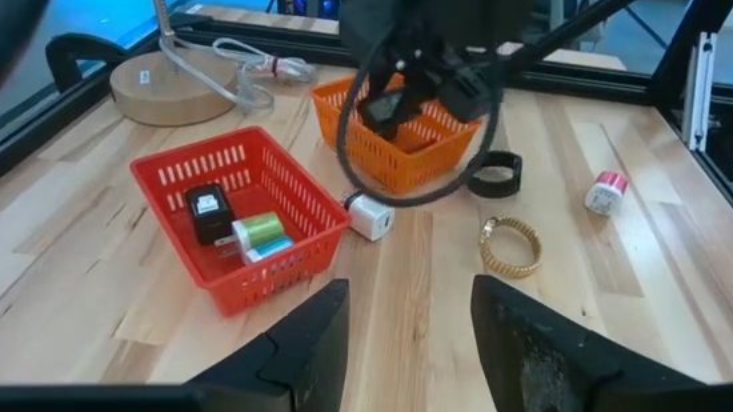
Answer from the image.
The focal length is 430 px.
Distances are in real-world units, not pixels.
<question>What distance is there between the spot at (141,226) and the spot at (561,312)?</question>
<answer>Roughly 35.2 cm.</answer>
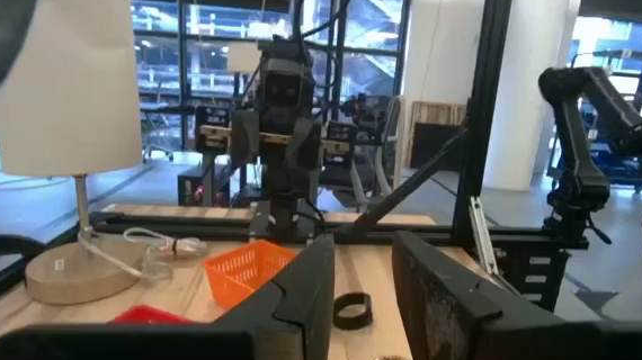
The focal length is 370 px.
<question>What distance is there between the spot at (21,203) and the spot at (80,335)?</question>
<answer>Roughly 410.2 cm.</answer>
